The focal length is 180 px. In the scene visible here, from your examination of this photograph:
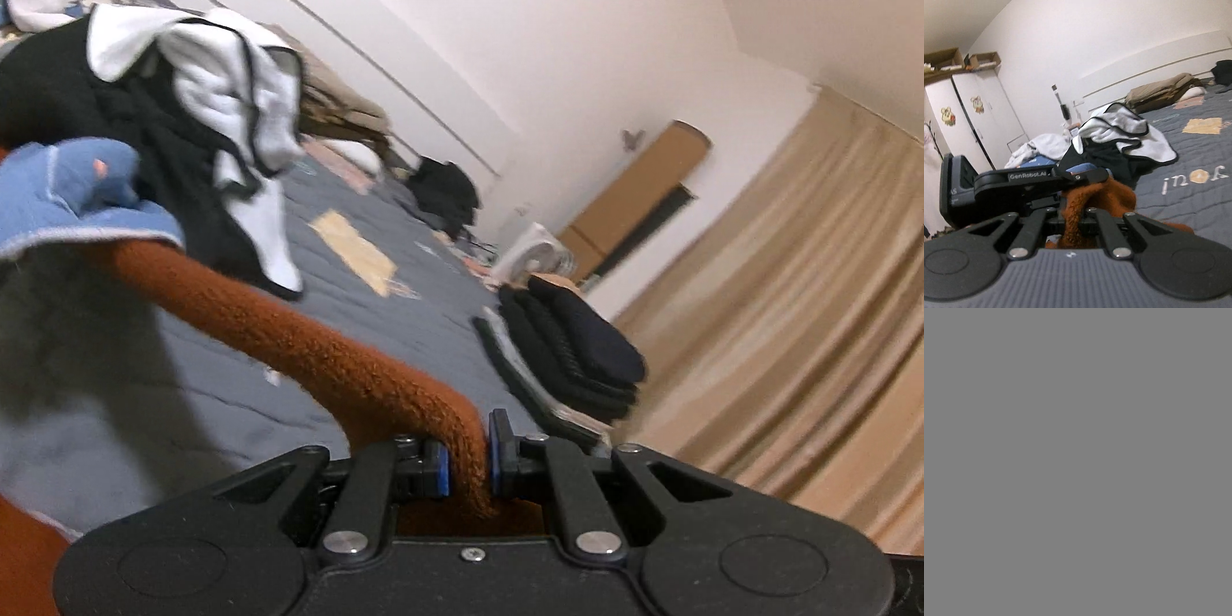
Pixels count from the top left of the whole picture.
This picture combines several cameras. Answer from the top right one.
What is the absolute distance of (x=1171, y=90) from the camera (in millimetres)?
1168

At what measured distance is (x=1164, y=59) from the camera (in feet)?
4.336

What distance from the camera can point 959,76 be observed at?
5.701 ft

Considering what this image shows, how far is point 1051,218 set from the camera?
9.4cm

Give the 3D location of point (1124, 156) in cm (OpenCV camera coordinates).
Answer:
(14.9, 0.8, 55.0)

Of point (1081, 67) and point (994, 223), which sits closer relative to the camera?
point (994, 223)

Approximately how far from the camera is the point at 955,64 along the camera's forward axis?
1.708m

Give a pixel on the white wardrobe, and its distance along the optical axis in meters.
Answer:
(972, 113), 1.852 meters

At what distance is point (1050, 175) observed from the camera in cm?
13.8

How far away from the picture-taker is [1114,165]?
55.0 cm

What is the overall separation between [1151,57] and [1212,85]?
2.039 ft

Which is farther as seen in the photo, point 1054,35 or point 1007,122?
point 1007,122

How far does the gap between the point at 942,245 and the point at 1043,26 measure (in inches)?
91.05

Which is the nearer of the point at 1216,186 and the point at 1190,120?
the point at 1216,186

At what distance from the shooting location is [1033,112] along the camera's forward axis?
2.342 metres

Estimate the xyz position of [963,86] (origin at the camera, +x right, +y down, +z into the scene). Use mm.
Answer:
(-1444, -880, 1782)

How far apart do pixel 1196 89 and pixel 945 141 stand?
8.053 feet

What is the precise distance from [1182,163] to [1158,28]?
1515mm
